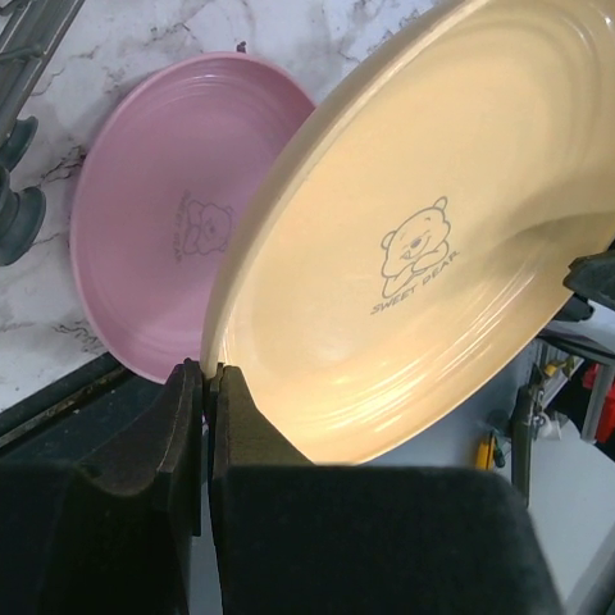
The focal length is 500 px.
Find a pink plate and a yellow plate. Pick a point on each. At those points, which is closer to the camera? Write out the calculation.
Pink plate: pixel (185, 150), depth ≈ 29.0 cm
Yellow plate: pixel (404, 246), depth ≈ 18.8 cm
Comparison: 18.8 < 29.0
Closer: yellow plate
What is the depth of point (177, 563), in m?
0.077
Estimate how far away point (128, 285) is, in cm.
29.9
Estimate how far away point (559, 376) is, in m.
0.937
